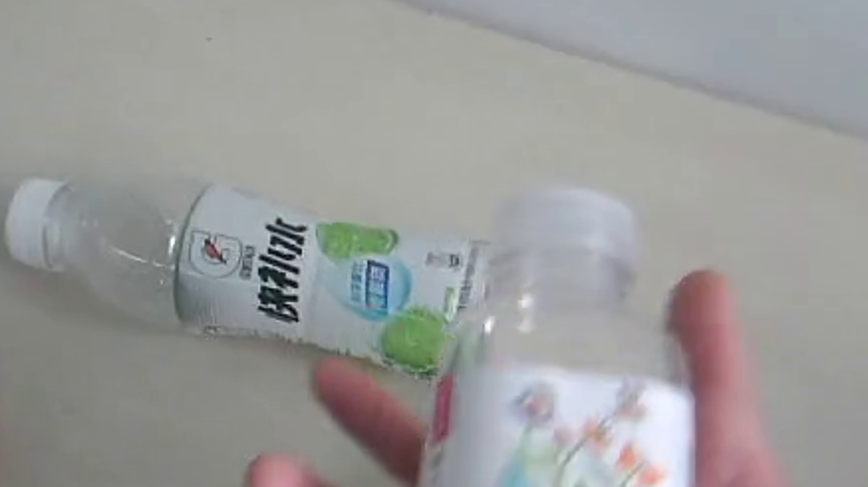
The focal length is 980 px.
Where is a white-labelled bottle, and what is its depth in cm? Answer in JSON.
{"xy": [209, 259], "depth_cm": 42.1}
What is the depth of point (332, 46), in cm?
55.6
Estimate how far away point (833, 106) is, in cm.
54.5
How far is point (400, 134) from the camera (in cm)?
53.3
